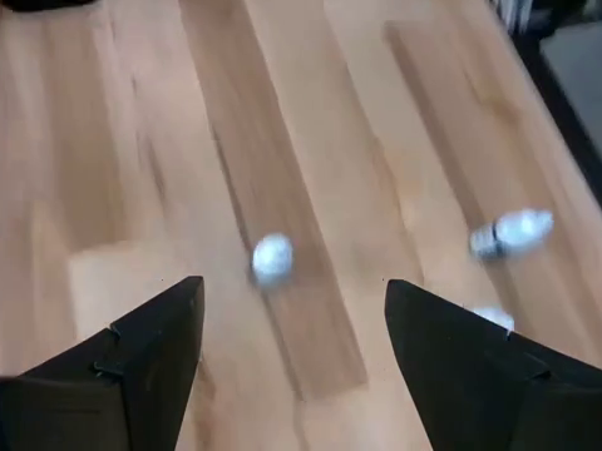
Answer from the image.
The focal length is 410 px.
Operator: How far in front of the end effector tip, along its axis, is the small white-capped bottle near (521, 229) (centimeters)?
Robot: 9.1cm
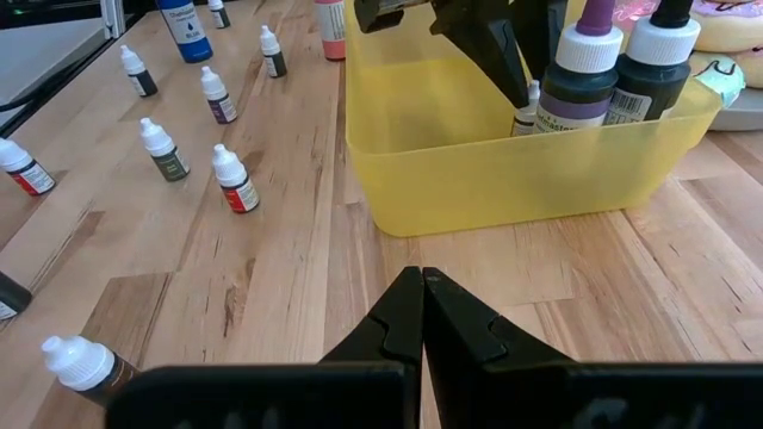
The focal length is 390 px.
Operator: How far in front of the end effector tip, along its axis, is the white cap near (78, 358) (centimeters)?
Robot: 2.7cm
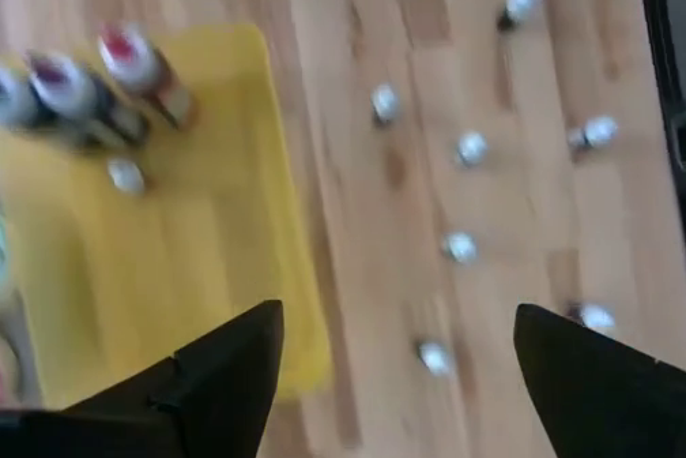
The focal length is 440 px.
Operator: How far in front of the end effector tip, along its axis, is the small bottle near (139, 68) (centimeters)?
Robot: 18.5cm
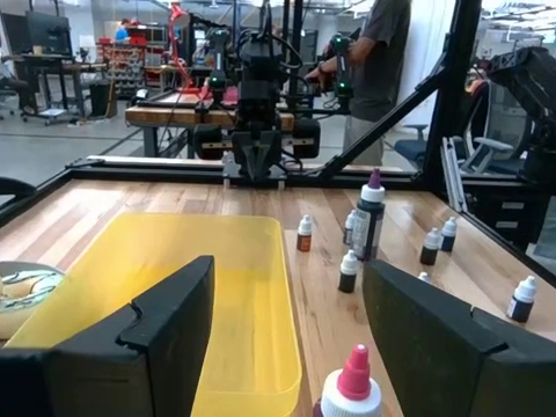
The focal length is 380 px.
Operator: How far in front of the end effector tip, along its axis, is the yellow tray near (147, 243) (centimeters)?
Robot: 31.0cm
